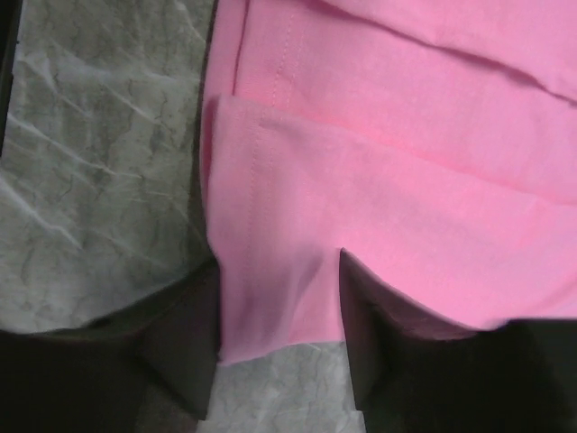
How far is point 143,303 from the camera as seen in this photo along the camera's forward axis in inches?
3.55

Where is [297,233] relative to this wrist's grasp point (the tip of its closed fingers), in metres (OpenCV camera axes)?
(0.006, -0.011, 0.000)

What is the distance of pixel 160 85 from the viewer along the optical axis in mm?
119

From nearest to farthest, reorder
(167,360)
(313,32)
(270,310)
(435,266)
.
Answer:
1. (167,360)
2. (313,32)
3. (270,310)
4. (435,266)

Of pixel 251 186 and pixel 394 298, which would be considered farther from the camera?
pixel 251 186

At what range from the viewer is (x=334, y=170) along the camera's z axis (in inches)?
5.81

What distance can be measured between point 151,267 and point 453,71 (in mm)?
154

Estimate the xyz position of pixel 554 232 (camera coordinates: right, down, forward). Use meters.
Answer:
(0.163, 0.011, 0.221)

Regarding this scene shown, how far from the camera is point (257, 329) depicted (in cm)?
15.5

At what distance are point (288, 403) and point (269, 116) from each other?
0.518 feet

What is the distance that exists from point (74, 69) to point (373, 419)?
5.10 inches

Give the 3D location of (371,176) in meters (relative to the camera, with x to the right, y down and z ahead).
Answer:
(0.033, -0.017, 0.155)

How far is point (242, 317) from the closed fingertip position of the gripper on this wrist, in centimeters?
3.1

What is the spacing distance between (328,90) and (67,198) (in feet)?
0.336

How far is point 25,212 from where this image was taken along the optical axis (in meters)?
0.118

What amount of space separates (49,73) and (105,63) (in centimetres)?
1.6

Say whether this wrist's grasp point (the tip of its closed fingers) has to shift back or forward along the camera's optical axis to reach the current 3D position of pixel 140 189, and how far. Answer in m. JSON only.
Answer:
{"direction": "back", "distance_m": 0.021}

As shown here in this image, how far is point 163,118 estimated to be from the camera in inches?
4.84

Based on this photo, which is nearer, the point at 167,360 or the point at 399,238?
the point at 167,360

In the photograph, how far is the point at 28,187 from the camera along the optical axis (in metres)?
0.116

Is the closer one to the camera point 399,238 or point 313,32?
point 313,32

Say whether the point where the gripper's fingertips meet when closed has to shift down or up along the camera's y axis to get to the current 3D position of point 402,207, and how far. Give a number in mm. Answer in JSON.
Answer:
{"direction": "up", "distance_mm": 22}

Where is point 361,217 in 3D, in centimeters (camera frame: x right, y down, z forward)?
(3.0, 0.1, 16.1)

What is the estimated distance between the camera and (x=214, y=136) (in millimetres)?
127

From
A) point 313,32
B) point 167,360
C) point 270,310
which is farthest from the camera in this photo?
point 270,310

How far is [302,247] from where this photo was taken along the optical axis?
15.3cm

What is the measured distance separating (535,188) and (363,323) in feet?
0.577
